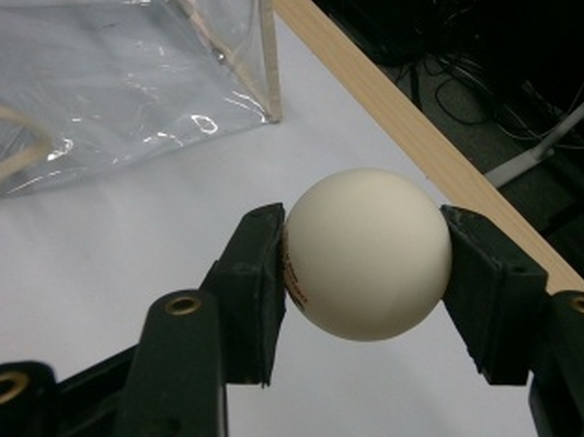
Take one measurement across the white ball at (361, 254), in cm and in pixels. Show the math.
Physical size ≈ 3.6 cm
Opposite edges: (285, 254), (451, 254)
Size in pixels = 451 - 285 = 166 px
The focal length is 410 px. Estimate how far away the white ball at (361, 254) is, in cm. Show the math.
Depth = focal length * physical size / size in pixels = 410 * 3.6 / 166 = 8.9 cm
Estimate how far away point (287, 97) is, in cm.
40.9
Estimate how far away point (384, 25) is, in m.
1.563
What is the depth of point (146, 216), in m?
0.291
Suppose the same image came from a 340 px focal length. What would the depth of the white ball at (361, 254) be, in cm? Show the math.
Depth = focal length * physical size / size in pixels = 340 * 3.6 / 166 = 7.4 cm
